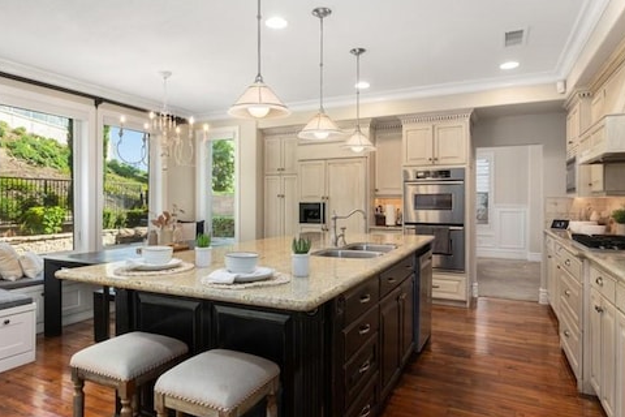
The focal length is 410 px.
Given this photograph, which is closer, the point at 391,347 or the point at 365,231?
the point at 391,347

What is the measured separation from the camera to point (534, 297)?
544 cm

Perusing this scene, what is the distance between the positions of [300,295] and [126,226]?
15.2ft

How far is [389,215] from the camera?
5546 millimetres

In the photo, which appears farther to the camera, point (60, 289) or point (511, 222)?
point (511, 222)

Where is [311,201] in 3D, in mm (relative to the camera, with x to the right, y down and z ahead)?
(-10, -106, 5824)

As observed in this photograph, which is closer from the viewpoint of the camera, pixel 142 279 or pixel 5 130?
pixel 142 279

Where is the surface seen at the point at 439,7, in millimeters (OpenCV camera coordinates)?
(908, -1442, 2923)

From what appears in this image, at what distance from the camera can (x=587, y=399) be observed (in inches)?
105

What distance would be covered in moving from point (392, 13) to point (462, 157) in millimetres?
2436

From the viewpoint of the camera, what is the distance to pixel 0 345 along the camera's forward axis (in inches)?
120

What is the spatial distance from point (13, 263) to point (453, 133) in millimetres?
4888

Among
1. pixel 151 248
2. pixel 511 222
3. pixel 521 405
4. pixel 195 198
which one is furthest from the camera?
pixel 511 222

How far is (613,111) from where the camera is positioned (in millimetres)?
3343

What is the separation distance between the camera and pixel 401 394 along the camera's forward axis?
275 cm

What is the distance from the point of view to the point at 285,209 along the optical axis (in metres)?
6.07

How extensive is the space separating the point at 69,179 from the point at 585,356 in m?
5.27

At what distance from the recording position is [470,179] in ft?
16.6

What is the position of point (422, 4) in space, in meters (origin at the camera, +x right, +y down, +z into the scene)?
(0.78, -1.44, 2.88)

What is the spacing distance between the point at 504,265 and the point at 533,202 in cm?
153

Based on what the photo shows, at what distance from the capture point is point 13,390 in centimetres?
277

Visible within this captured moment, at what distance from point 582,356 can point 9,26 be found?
4.87m

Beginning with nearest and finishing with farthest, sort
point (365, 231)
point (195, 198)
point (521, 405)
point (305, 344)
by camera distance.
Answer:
point (305, 344) → point (521, 405) → point (365, 231) → point (195, 198)
